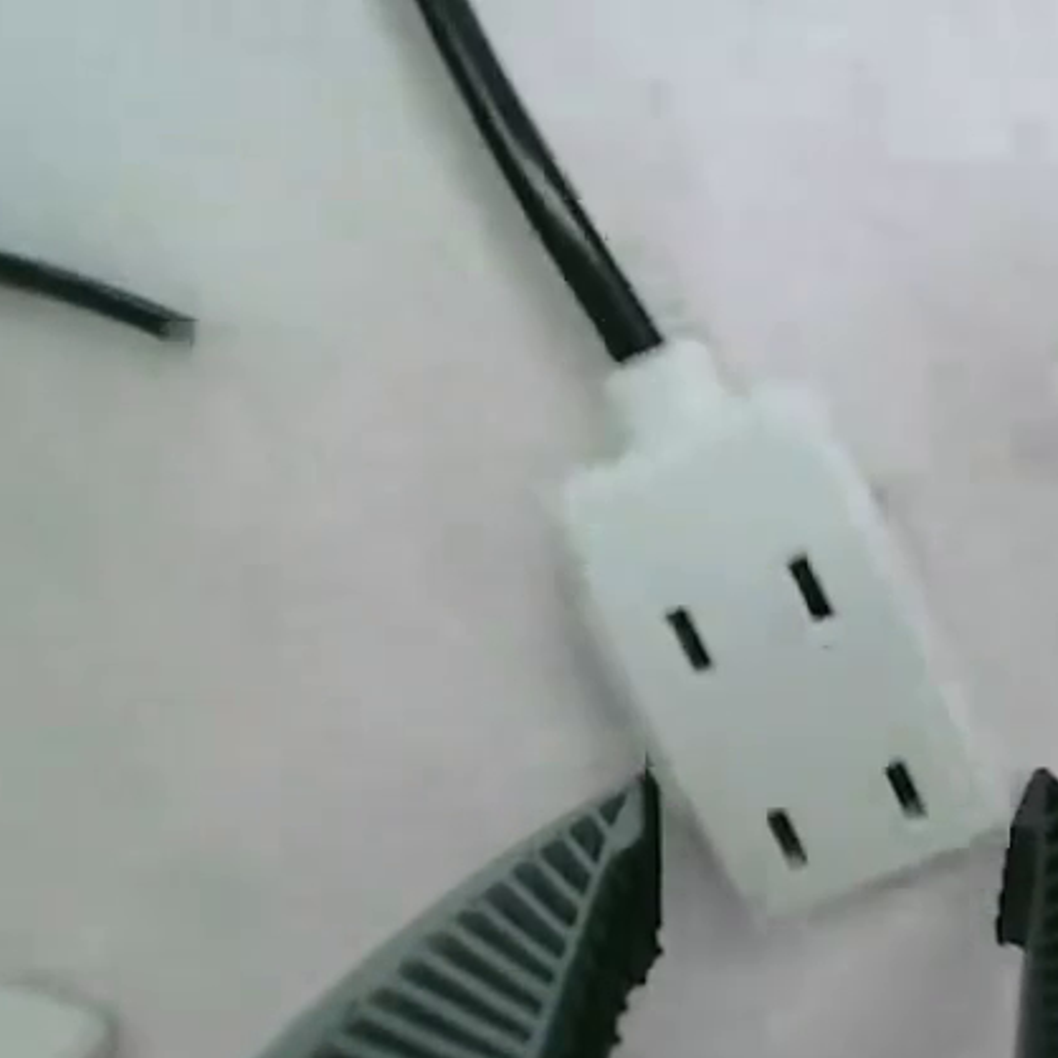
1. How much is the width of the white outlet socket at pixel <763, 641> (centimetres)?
3.1
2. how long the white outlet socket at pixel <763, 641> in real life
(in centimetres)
5.7
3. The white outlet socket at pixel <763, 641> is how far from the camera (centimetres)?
11.2
